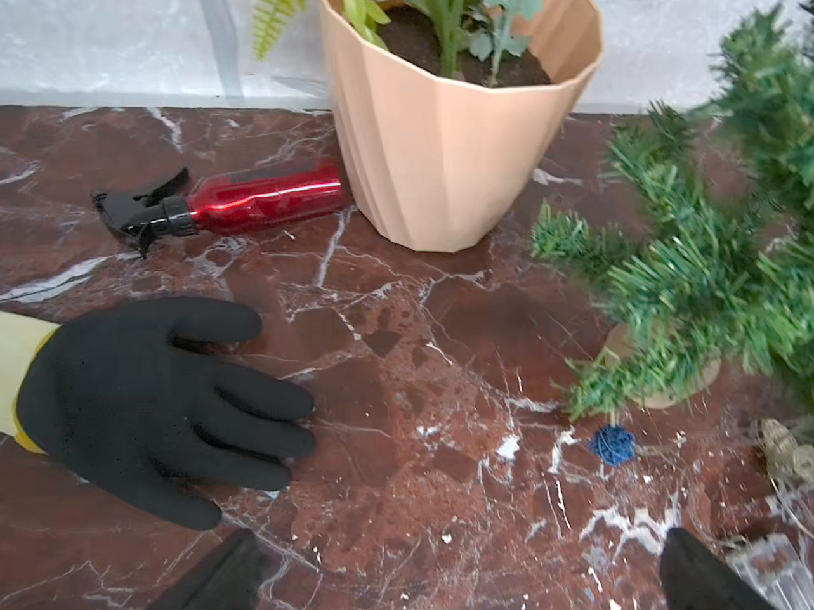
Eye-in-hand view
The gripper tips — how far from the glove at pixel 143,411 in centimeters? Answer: 26.2 cm.
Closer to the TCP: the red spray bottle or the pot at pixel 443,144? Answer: The pot.
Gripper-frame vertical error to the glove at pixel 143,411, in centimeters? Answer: Down: 8.6 cm.
